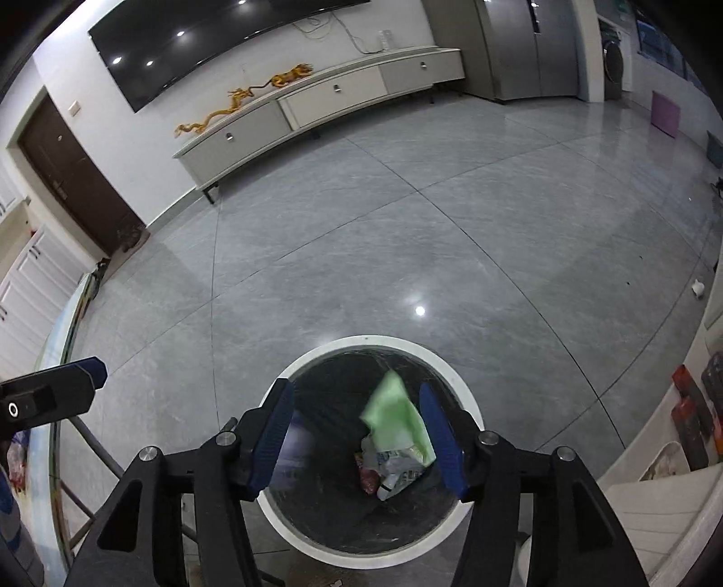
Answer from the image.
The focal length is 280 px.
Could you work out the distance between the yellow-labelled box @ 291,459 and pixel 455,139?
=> I can't tell, because I don't see any yellow-labelled box.
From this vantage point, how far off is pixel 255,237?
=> I'd say 101.7 centimetres.
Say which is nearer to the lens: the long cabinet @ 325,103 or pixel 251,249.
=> Pixel 251,249 is closer to the camera.
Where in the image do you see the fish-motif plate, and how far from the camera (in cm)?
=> No fish-motif plate in view, so I can't say.
